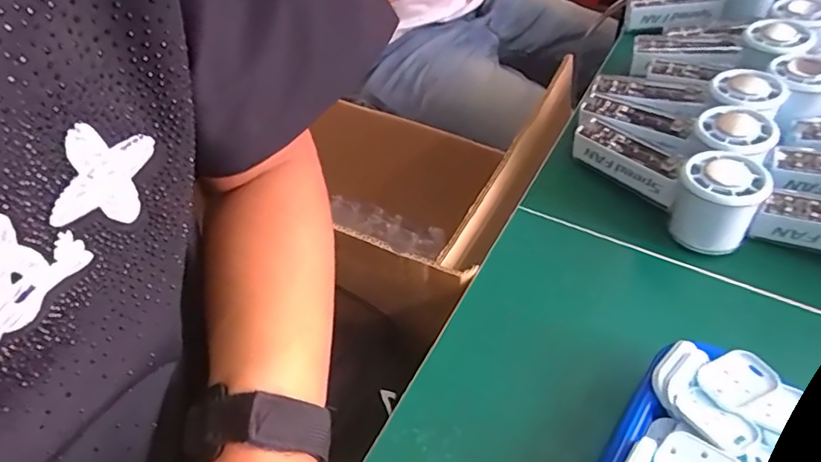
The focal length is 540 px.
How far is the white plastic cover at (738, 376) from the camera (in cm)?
31.0
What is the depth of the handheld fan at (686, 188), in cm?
42.9
